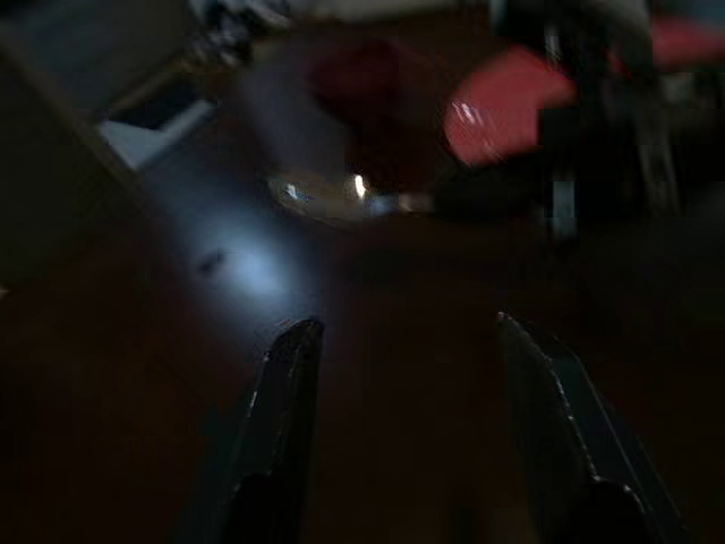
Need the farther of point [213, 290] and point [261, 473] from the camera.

Of the two, point [213, 290] and point [261, 473], the farther is point [213, 290].

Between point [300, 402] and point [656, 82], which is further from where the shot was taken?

Of point [656, 82] and point [300, 402], the more remote from the camera is point [656, 82].

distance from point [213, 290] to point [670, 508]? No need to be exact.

Straight-line distance, point [213, 290] to point [670, 508]: 36 cm.

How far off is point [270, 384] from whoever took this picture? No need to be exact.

Point [270, 384] appears at a camera distance of 8 cm.

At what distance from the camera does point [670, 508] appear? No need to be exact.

Point [670, 508] appears at a camera distance of 6 cm.

